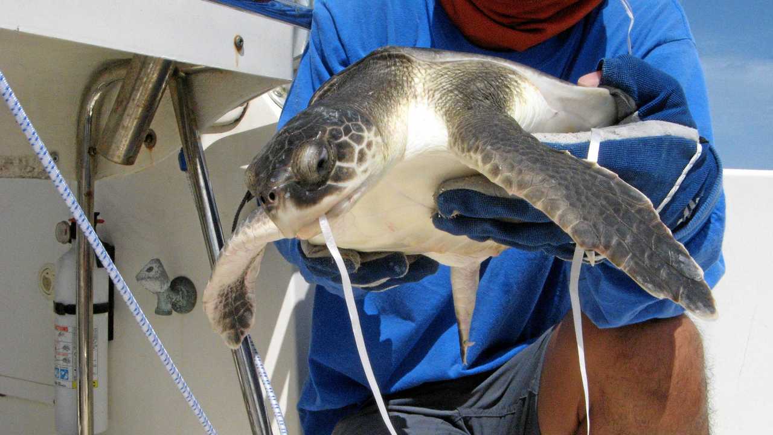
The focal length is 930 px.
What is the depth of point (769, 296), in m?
1.047
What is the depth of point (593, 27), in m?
0.966
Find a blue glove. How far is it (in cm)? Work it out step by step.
Pixel: (621, 153)
Opposite edges: (449, 232), (695, 130)
Size in the image = √((695 − 449)² + (232 − 130)²) = 266 px
Physical size ≈ 21.0 cm
Distance from the camera = focal length × physical size ÷ size in the image = 930 × 21.0 ÷ 266 = 73.4 cm
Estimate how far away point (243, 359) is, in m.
0.923
